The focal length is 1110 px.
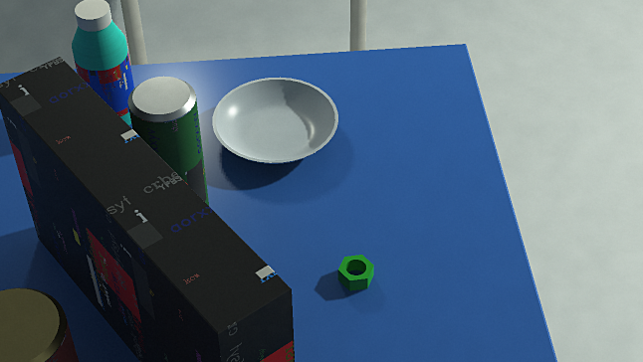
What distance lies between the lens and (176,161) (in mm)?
885

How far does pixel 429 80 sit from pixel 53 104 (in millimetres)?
411

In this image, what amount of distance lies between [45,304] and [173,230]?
0.11 meters

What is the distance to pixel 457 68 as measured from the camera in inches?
43.10

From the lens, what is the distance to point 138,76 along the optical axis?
1.09 m

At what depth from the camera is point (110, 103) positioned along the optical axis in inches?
39.84

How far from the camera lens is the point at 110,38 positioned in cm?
97.4

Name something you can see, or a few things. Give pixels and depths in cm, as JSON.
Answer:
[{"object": "bottle", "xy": [103, 55], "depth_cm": 97.4}, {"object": "bowl", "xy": [275, 120], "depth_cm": 103.7}, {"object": "box", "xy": [155, 261], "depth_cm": 70.0}]

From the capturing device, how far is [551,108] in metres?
2.03

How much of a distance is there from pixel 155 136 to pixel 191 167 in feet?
0.16

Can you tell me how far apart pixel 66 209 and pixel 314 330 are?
21.4 cm

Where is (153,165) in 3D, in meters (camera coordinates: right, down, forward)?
(-0.115, -0.011, 0.760)

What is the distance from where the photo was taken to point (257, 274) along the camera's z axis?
0.69 meters

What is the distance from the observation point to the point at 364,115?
1.05m

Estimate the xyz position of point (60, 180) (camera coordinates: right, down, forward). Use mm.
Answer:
(-186, 0, 791)
